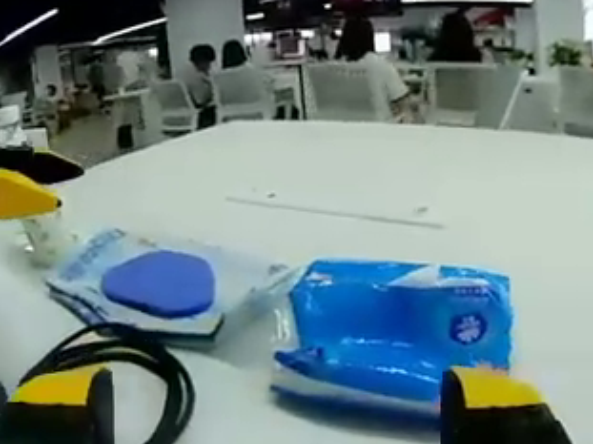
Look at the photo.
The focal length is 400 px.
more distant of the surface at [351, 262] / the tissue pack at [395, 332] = surface at [351, 262]
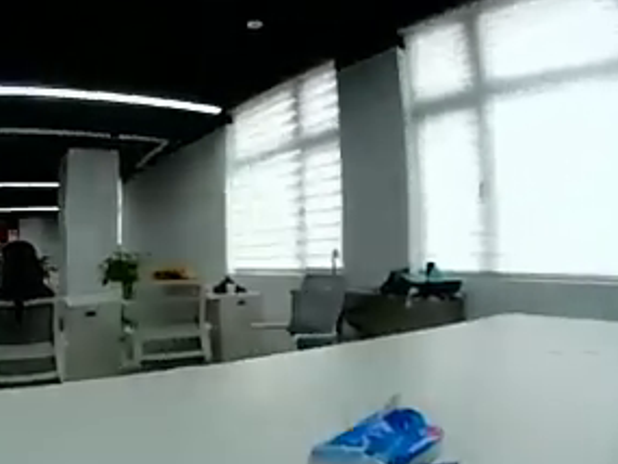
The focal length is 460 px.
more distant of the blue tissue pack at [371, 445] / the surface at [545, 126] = surface at [545, 126]
